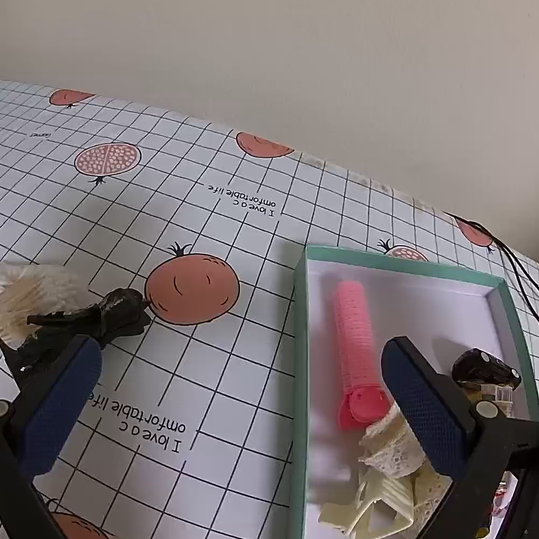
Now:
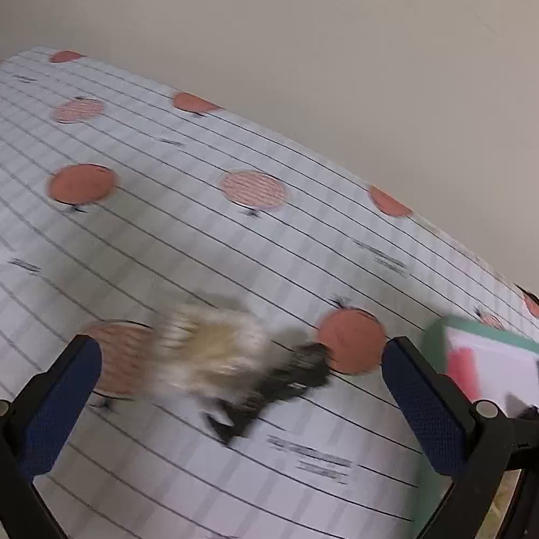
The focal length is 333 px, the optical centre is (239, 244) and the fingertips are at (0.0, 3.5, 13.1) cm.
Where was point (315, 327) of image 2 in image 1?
[144, 276]
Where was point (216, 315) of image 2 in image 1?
[30, 271]
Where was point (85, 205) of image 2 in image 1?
out of view
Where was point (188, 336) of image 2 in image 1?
[2, 291]
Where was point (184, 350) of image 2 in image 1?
out of view
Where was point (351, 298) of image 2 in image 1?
[195, 244]
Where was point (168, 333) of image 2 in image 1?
out of view
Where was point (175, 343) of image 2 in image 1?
out of view
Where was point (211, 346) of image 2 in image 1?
[17, 296]
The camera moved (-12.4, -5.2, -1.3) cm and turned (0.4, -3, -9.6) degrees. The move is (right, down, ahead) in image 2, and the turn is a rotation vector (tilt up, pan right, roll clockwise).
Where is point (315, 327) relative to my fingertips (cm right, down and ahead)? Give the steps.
Match in image 1: (144, 276)
Lens distortion: small
Without the rotation = (144, 276) rotated by (-0.4, 3, 9.6) degrees = (158, 263)
Disparity in x = 158 - 315 = -157 px
Pixels from centre = 158 - 239 = -81 px
Depth = (focal length * move right - pixels from centre * move ahead) / disparity = (333 * (-12.4) - (-81) * (-1.3)) / (-157) = (-4129.2 - 105.3) / (-157) = -4234.5 / (-157) = 27.0 cm
Right of the camera ~ 6.5 cm
Down from the camera ~ 7.0 cm
Offset = (right, down, depth) - fingertips = (6.5, 7.0, 27.0) - (0.0, 3.5, 13.1) = (6.5, 3.5, 13.9) cm
Between the fingers? no
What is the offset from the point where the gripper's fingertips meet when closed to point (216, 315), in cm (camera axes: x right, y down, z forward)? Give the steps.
Match in image 1: (30, 271)
Lens distortion: too large to triangulate
Estimated depth ~ 22.5 cm
Right of the camera = (x - centre x) * depth / focal length = (216 - 239) * 22.5 / 333 = -1.6 cm
Down from the camera = (y - centre y) * depth / focal length = (315 - 244) * 22.5 / 333 = 4.8 cm
Offset = (right, down, depth) - fingertips = (-1.6, 4.8, 22.5) - (0.0, 3.5, 13.1) = (-1.6, 1.3, 9.4) cm
Between the fingers? no
